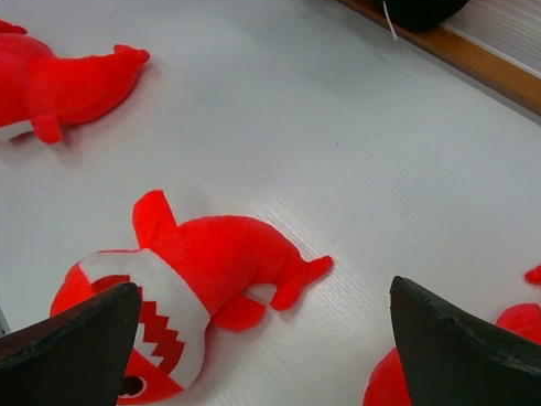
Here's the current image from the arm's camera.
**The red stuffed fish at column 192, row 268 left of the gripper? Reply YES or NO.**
YES

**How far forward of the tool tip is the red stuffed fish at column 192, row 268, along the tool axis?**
roughly 9.9 cm

